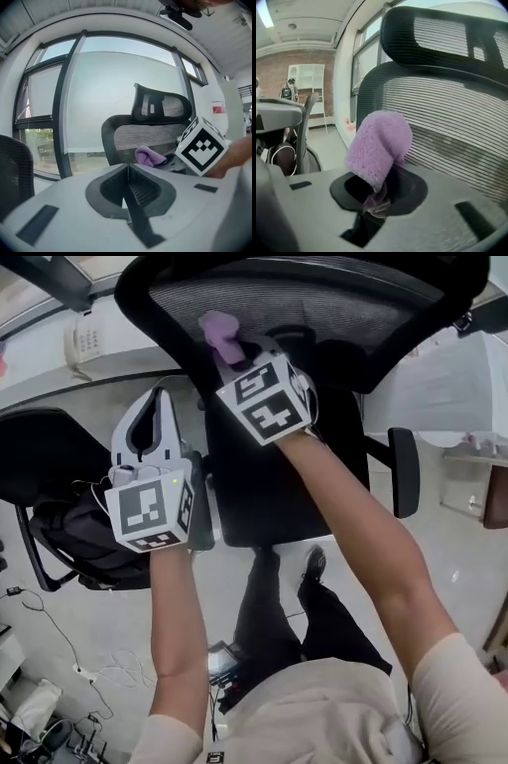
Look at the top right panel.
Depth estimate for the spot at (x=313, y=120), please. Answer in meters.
1.78 m
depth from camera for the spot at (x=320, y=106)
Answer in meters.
1.78 m
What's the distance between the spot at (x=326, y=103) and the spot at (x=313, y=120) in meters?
0.66 m
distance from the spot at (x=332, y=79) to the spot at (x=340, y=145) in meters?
2.06 m
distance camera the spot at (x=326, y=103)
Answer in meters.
2.00 m
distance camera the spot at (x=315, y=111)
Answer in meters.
1.73 m
